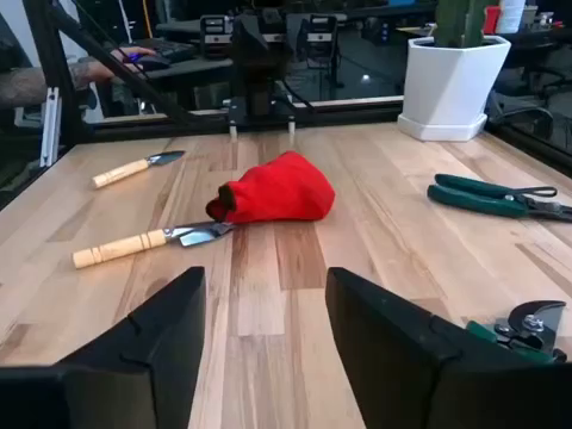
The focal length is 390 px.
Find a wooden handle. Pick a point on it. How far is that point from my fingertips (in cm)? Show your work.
Where the fingertips would meet: pixel (273, 279), depth ~ 10.9 cm
Wooden handle: pixel (131, 244), depth ~ 39.5 cm
Ahead = object depth - fingertip depth = 39.5 - 10.9 = 28.6 cm
Right of the fingertips ~ -11.8 cm
Down from the fingertips ~ 1.3 cm
Total distance = sqrt(ahead**2 + right**2 + down**2) = sqrt(28.6**2 + (-11.8)**2 + 1.3**2) = 31.0 cm
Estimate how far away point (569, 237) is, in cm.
36.1
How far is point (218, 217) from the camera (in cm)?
41.0
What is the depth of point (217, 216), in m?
0.411
